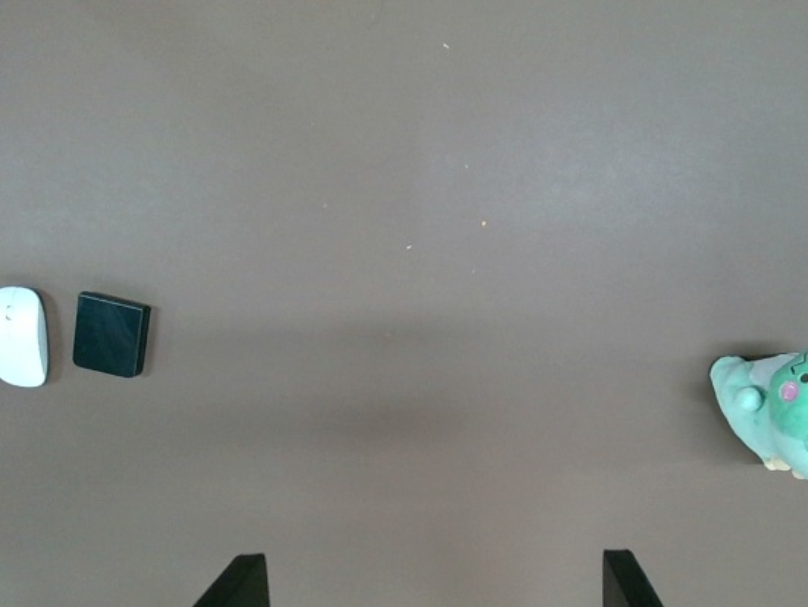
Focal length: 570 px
Which vertical rule-of-thirds line is the green dinosaur plush farther from: left or right? Return JSON. Answer: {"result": "left"}
Coming at the green dinosaur plush from the same side as the phone: is that the left or right in the camera image? Return JSON. Answer: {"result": "left"}
If the photo were mistakenly rotated 180 degrees and then flipped top-to-bottom, which side of centre would the mouse be on, left or right? Return JSON. Answer: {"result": "right"}
